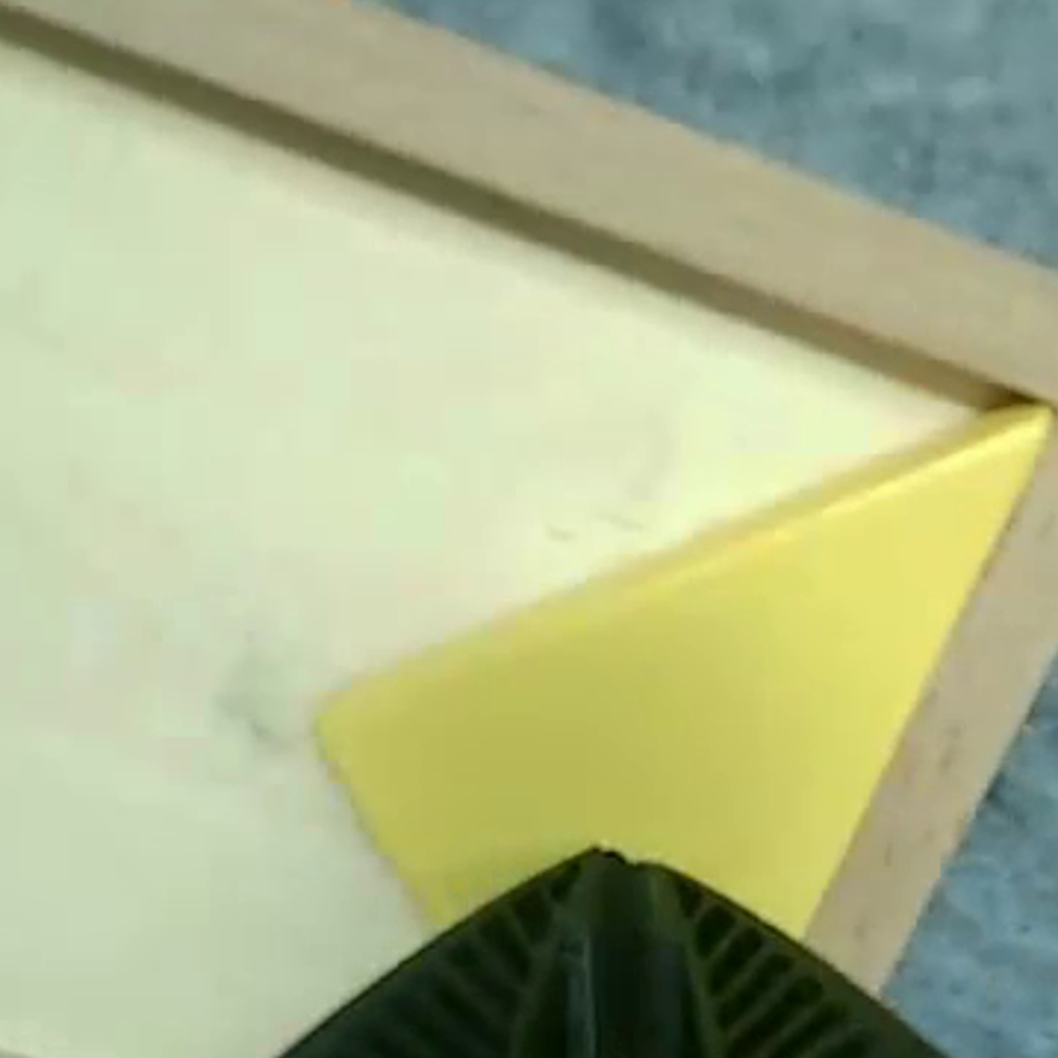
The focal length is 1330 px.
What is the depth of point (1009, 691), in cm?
11.4
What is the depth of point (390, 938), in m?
0.13
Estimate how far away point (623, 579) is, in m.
0.12
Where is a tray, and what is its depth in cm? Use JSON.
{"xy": [623, 187], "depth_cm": 10.2}
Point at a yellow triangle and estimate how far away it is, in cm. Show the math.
Location: (685, 676)
Edges: (675, 552), (818, 895)
Apparent span = sqrt((818 - 675)**2 + (895 - 552)**2) = 372 px
True span ~ 3.4 cm
Distance = focal length * true span / apparent span = 1330 * 3.4 / 372 = 12.2 cm
